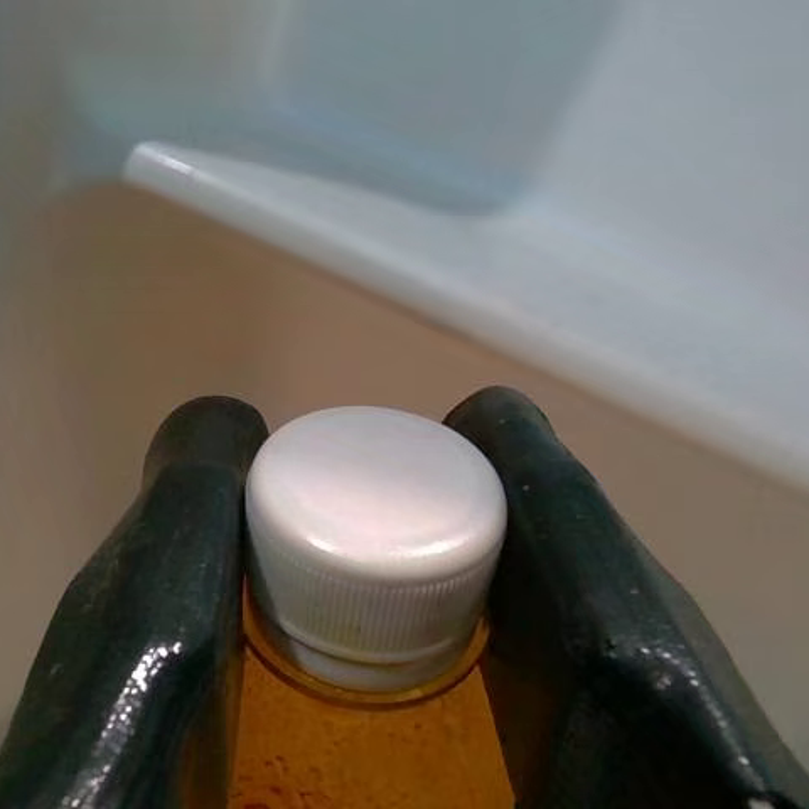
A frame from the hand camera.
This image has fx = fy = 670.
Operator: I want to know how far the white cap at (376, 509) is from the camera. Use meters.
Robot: 0.067 m from the camera.
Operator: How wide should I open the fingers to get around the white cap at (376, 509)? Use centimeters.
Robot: I'd put it at 2.5 cm.
